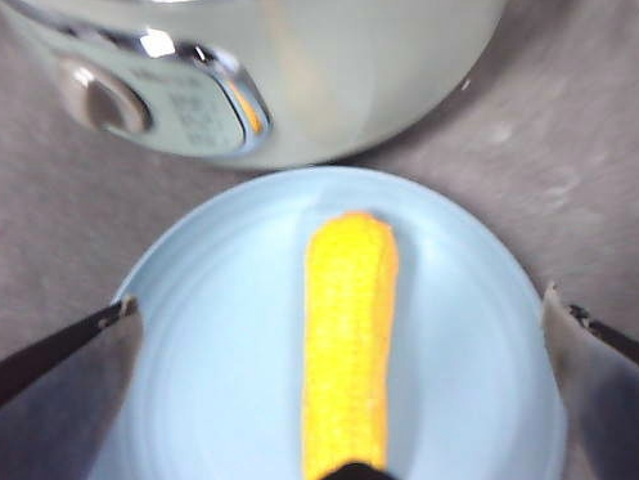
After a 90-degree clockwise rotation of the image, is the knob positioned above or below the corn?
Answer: Above
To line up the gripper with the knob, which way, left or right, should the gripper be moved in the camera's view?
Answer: Left
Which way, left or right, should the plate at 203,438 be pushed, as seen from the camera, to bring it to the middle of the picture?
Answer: Right
